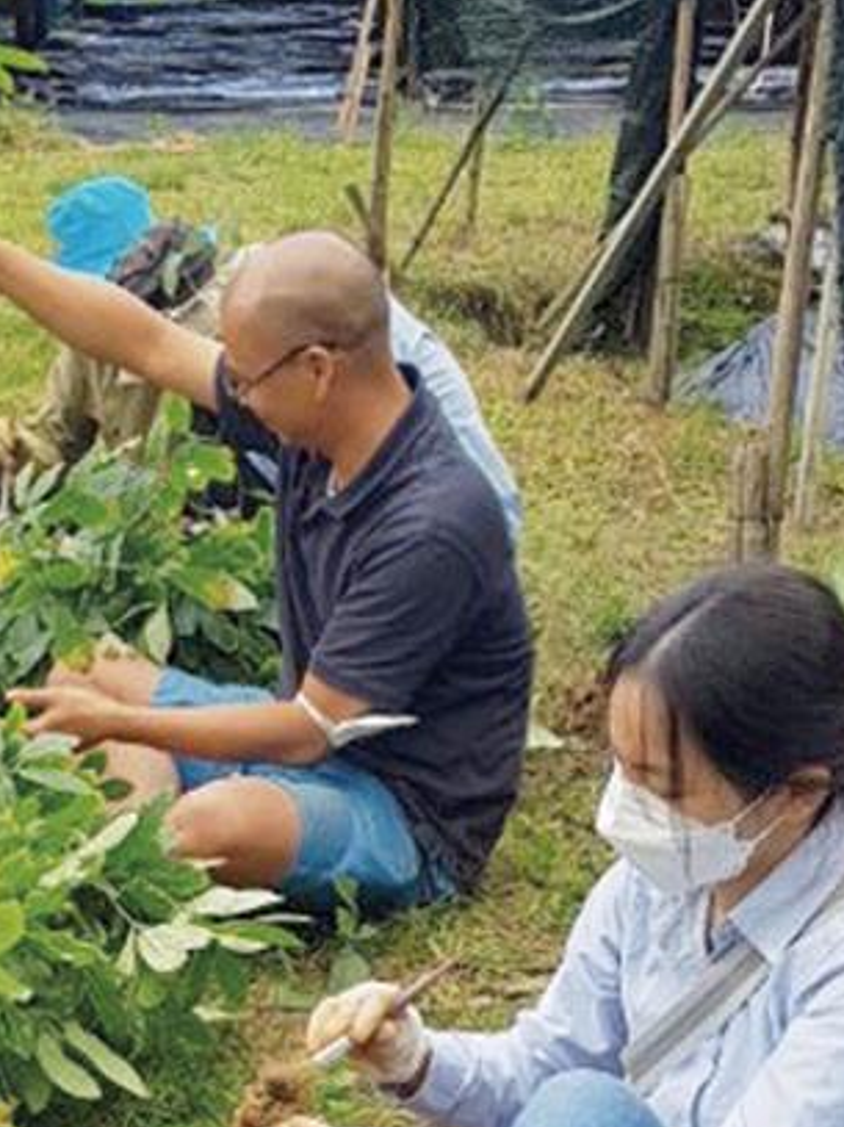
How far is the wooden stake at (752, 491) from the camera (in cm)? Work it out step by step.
Edge pixels: (750, 436), (753, 560)
Real span ≈ 21.2 cm
Apparent span = √((753 - 750)² + (560 - 436)²) = 124 px
Focal length ≈ 3120 px
Depth = focal length · real span / apparent span = 3120 · 21.2 / 124 = 533.4 cm
